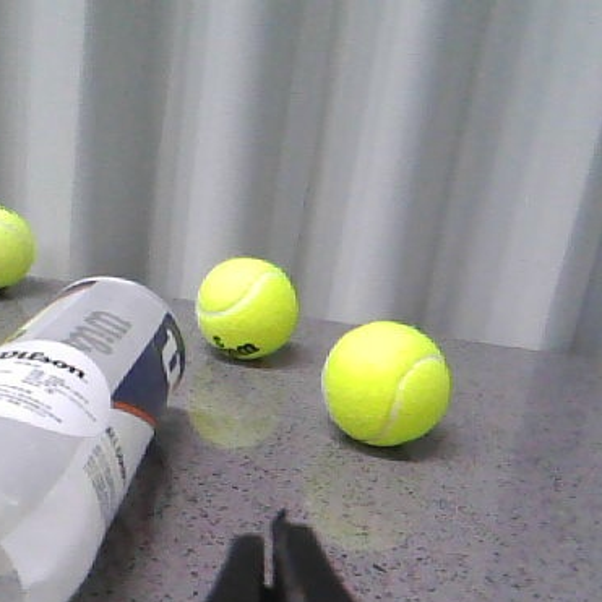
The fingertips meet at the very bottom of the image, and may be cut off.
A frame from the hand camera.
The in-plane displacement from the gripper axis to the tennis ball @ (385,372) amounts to 2 inches right and 3 inches down.
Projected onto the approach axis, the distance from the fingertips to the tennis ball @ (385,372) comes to 11 inches.
